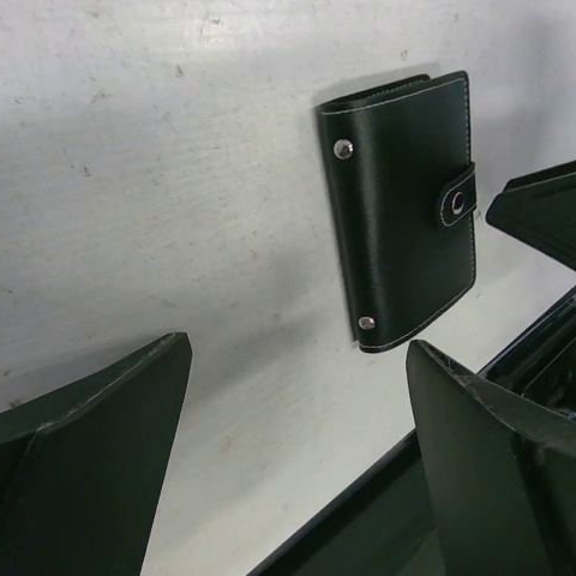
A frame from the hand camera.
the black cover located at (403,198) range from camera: 188 millimetres
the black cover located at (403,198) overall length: 106 millimetres
